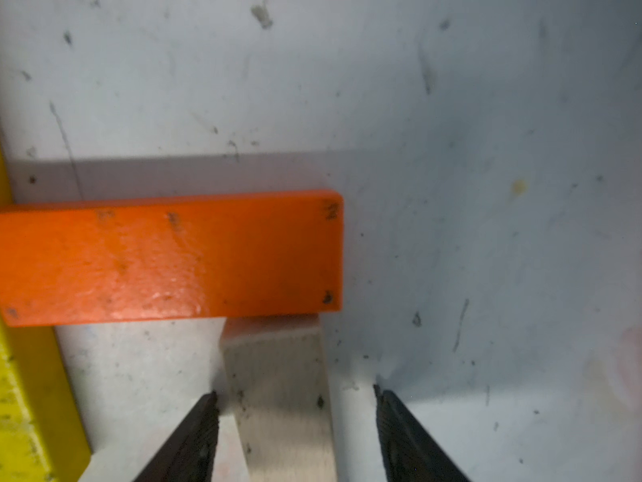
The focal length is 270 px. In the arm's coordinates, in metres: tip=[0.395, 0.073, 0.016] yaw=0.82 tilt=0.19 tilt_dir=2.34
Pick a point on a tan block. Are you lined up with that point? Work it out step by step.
Tan block: at (277, 376)
Spot straight below the gripper: (291, 403)
Error right in the picture ≈ -0.004 m
Error up in the picture ≈ 0.020 m
Picture right, in the arm's axes = (cos(yaw), sin(yaw)) = (cos(0.82), sin(0.82)) = (0.682, 0.731)
Picture up, in the arm's axes = (-sin(yaw), cos(yaw)) = (-0.731, 0.682)
Move = error right · picture right + error up · picture up = -0.004 · (0.682, 0.731) + 0.020 · (-0.731, 0.682) = (-0.017, 0.011) m
Goal = tip + move = (0.395, 0.073) + (-0.017, 0.011) = (0.378, 0.084) m
Length of the move = √((-0.017)² + 0.011²) = 0.02025 m
Lined up (within 0.02 m)? 0.02025 ≥ 0.02, so no
